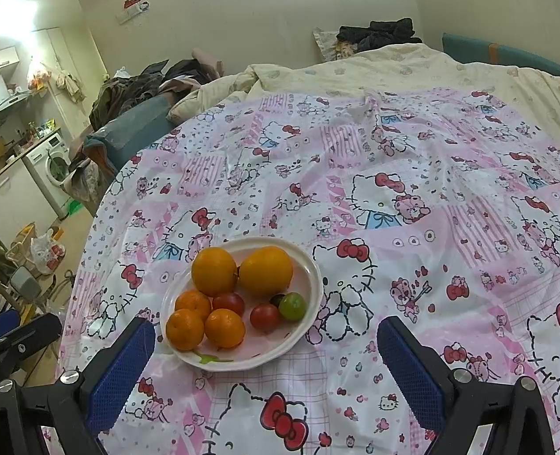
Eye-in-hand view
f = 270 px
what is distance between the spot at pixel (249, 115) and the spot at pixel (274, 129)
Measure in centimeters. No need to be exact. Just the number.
11
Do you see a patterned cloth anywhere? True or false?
true
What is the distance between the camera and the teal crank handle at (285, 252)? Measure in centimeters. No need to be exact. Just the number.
not found
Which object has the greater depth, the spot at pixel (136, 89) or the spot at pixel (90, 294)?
spot at pixel (136, 89)
